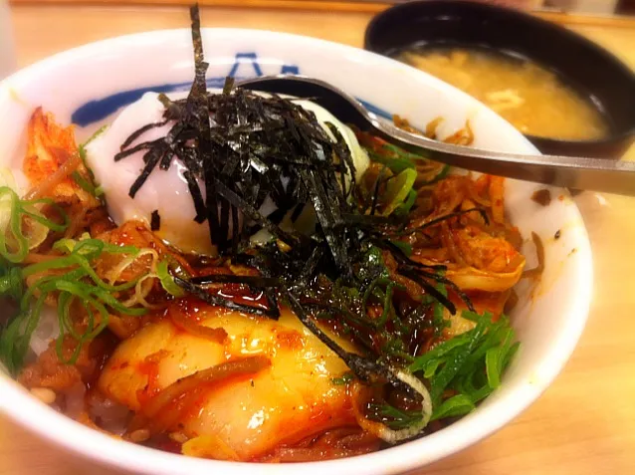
What's the camera's distance to the soft white egg located at column 168, row 180 (inches)? 8.1 inches
Where along the depth axis is the black seaweed strip located at column 348, row 357, counting from the camera (inches)? 7.2 inches
dist the shredded nori located at column 288, row 183 to the green leafy herb located at column 468, row 364 (inches)? 2.2 inches
